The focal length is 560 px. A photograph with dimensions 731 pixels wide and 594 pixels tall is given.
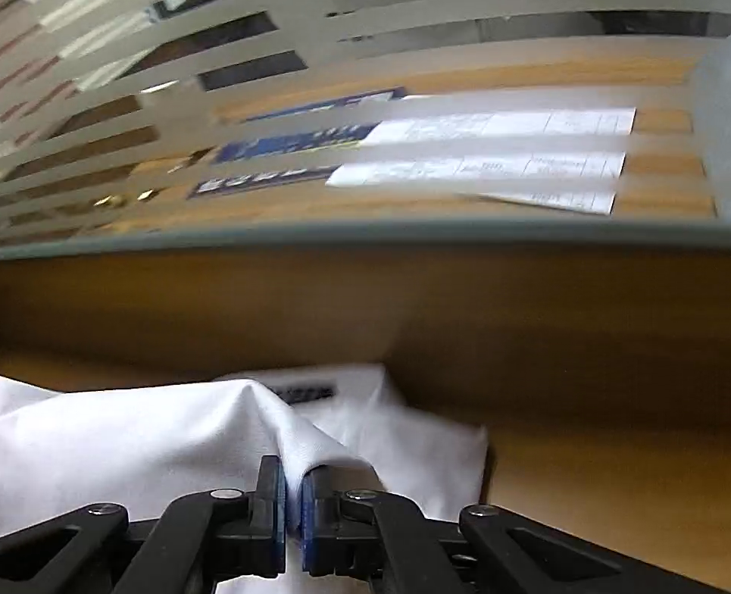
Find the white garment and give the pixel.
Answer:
[80, 453]

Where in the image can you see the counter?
[686,506]

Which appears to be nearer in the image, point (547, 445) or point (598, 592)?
point (598, 592)

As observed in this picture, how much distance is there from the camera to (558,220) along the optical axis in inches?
9.98

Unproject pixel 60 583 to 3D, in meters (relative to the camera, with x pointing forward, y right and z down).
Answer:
(0.059, -0.040, 0.037)

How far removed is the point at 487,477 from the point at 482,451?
0.061 feet

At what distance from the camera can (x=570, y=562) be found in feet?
0.25

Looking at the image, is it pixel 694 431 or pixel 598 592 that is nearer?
pixel 598 592

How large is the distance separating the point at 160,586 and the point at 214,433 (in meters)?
0.09

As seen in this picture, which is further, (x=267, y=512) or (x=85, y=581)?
(x=267, y=512)

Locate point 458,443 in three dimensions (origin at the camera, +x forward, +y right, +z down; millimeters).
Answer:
(351, 61, 93)

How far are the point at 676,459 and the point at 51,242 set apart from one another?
488mm

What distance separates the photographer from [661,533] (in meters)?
0.26

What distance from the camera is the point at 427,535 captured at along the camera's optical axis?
0.08 metres

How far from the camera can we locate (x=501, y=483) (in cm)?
32.9

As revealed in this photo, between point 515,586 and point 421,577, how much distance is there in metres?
0.01

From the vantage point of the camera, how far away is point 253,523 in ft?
0.30

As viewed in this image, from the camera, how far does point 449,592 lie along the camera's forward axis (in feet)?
0.22

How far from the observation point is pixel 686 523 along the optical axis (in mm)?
260
